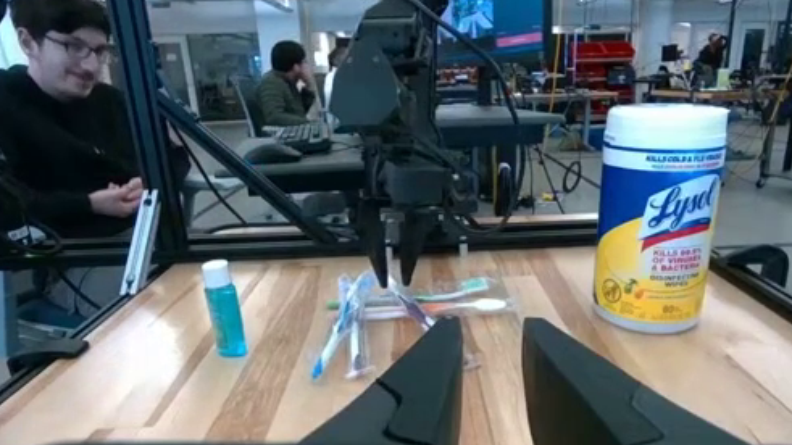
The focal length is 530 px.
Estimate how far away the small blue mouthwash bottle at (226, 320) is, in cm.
50.8
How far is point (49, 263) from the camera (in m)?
0.75
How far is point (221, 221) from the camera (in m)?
0.89
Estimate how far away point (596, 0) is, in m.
5.06
